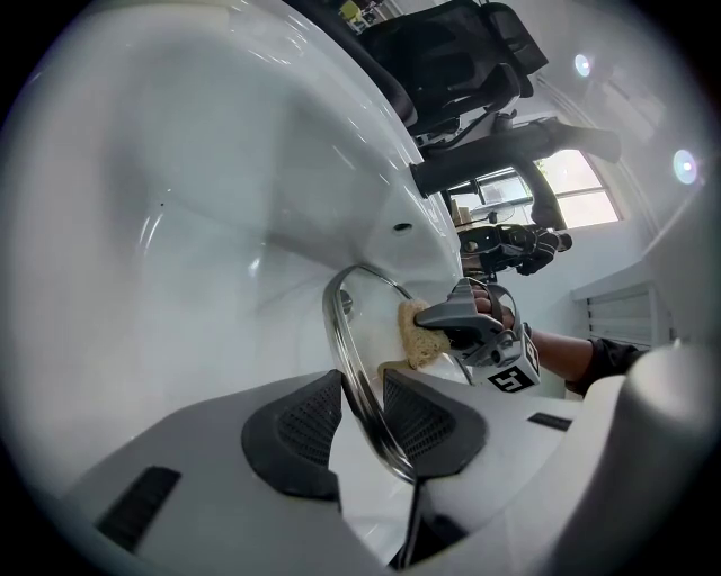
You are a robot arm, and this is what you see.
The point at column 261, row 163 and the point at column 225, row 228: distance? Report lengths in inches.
2.5
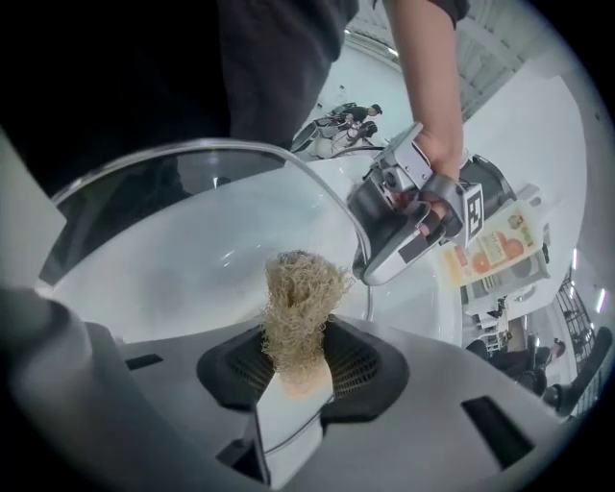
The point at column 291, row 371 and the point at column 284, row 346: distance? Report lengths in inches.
1.2
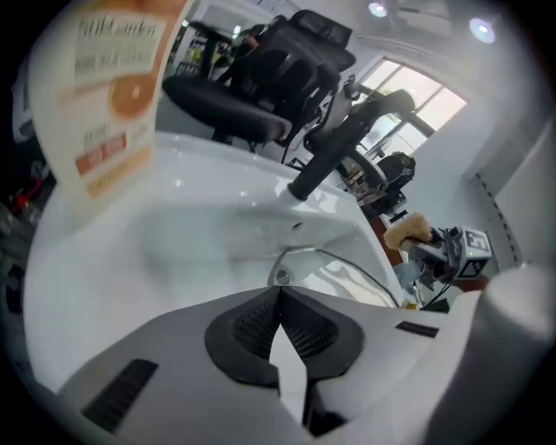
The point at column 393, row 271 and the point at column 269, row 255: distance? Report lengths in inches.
15.2
